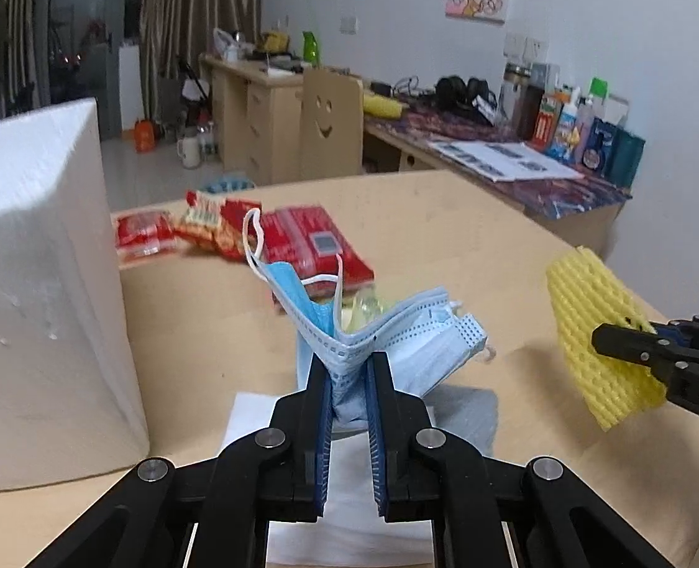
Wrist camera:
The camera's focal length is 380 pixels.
Estimate the distance between the camera and the spot at pixel [237, 189]. Answer in cm. A rough figure will do.
Answer:
roughly 160 cm
The spot at pixel [617, 15] — depth? Answer in cm. A rough figure will do.
Answer:
roughly 66 cm
The spot at pixel [237, 189] is how far from the spot at pixel [252, 164]? Answer in cm. A rough figure will do.
Answer:
roughly 30 cm
Could you estimate how far the spot at pixel [473, 268] is from the camera? Answer in cm. A rough figure will do.
Answer:
roughly 38 cm
Which is closer to the camera if you compare the spot at pixel [427, 473] and the spot at pixel [77, 299]?
Answer:
the spot at pixel [427, 473]
Find the depth of the spot at pixel [252, 164]. Answer in cm. A rough figure will do.
Answer:
roughly 184 cm
How far off is the spot at pixel [281, 128] from whoever took this picture? Answer in cm. A rough figure will do.
Answer:
roughly 153 cm
